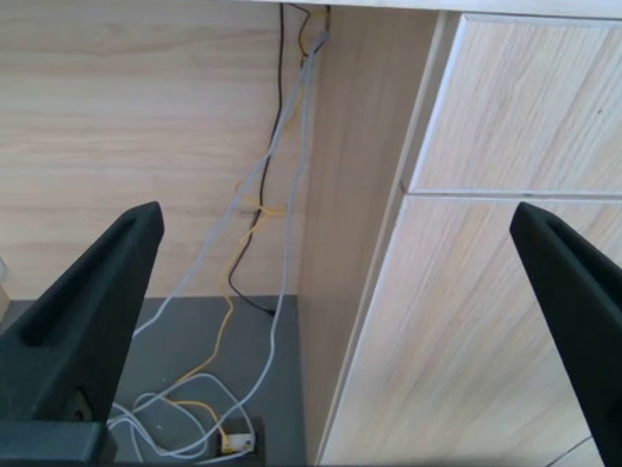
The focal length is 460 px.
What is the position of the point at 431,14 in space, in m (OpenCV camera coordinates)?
(0.072, -0.131, 0.275)

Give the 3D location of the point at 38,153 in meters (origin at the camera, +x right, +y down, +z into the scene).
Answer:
(-0.483, -0.141, 0.804)

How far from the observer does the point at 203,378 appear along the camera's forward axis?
3.284ft

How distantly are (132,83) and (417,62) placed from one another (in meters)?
0.557

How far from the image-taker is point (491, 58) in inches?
10.57

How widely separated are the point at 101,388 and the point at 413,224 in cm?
30.9

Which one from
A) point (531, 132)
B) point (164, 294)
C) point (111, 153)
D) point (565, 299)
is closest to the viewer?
point (565, 299)

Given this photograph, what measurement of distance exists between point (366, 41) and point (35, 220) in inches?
31.82

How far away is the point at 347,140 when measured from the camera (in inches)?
20.08

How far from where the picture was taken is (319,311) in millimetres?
737

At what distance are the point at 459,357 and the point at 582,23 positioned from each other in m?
0.369

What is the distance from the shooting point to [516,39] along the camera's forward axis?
0.261 meters

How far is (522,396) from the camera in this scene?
1.934 feet

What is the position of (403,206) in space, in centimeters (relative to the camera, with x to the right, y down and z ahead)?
(7.2, -2.0, 35.7)

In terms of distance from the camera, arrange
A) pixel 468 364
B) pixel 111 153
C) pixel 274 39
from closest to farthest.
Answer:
pixel 468 364 → pixel 274 39 → pixel 111 153

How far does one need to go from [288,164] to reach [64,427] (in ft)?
2.604

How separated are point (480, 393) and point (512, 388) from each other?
4.0cm

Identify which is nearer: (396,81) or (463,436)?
(396,81)

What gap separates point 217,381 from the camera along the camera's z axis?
3.266 feet

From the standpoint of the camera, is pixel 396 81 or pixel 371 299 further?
pixel 371 299

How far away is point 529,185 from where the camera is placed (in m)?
0.355

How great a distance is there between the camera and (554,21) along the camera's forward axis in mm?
254

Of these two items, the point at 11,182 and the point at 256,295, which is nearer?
the point at 11,182
